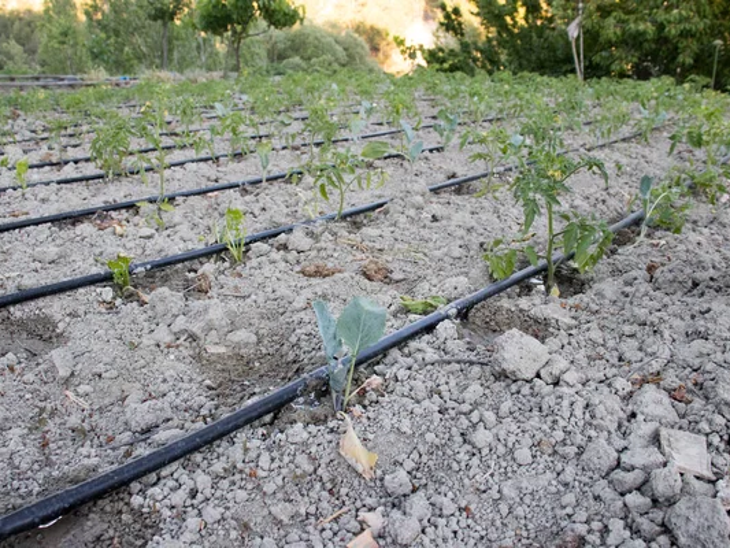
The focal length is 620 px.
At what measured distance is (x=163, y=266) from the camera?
2506mm

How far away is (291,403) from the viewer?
1.66 metres

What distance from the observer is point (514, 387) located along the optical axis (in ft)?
5.47

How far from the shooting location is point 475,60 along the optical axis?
49.7 feet

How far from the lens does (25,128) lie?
19.1ft

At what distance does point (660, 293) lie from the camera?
208cm

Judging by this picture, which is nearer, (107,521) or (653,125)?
(107,521)

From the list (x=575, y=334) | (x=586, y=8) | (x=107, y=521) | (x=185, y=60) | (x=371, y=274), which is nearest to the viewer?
(x=107, y=521)

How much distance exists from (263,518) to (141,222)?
2024mm

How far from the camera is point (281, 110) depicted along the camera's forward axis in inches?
272

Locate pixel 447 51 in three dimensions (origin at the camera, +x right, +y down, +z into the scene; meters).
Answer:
(2.03, -5.49, 15.35)

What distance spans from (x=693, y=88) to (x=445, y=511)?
9.50 m

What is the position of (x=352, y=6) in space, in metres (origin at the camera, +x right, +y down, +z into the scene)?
(-0.65, -14.14, 32.95)

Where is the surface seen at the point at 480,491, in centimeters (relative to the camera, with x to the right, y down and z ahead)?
(25, 48, 137)

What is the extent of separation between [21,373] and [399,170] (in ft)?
8.87

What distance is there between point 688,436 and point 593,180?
2.77 metres

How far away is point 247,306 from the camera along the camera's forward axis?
2224 mm

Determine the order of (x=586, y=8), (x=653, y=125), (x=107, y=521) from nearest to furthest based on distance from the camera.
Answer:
1. (x=107, y=521)
2. (x=653, y=125)
3. (x=586, y=8)

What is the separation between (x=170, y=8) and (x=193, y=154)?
1028 cm

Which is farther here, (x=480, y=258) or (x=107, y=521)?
(x=480, y=258)

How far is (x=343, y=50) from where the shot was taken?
858 inches

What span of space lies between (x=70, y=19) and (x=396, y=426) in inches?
867

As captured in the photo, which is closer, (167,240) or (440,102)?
(167,240)
